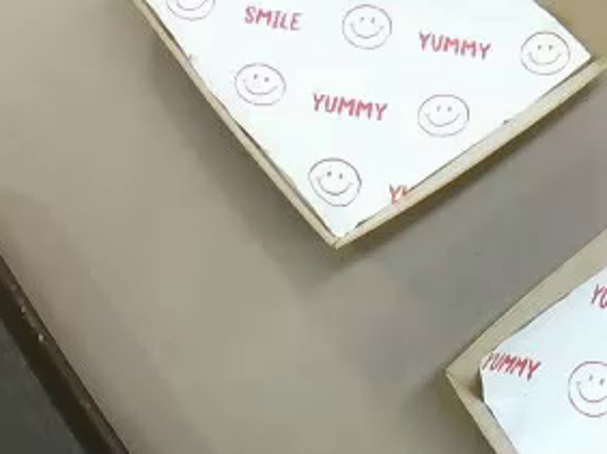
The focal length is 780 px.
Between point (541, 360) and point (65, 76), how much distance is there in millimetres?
200

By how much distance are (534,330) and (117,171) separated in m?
0.153

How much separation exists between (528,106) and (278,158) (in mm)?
89

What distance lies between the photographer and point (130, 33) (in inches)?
11.38

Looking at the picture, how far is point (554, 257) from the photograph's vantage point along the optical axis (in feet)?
0.832

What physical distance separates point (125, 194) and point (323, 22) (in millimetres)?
95

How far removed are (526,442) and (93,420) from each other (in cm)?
13.4

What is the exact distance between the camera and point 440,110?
270 mm

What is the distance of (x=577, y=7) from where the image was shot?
0.870 ft

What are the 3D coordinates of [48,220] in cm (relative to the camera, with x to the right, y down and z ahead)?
(-9.1, -0.4, 27.0)

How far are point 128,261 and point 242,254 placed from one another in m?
0.040

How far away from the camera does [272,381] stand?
0.812 ft

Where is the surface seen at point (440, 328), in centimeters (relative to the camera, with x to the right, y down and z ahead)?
(4.4, 3.2, 24.9)

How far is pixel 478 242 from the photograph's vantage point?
256 millimetres

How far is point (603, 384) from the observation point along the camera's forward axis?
237mm

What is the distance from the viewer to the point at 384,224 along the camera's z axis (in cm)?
26.0

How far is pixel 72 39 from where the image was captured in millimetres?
291

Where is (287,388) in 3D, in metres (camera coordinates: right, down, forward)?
(-0.005, 0.052, 0.247)
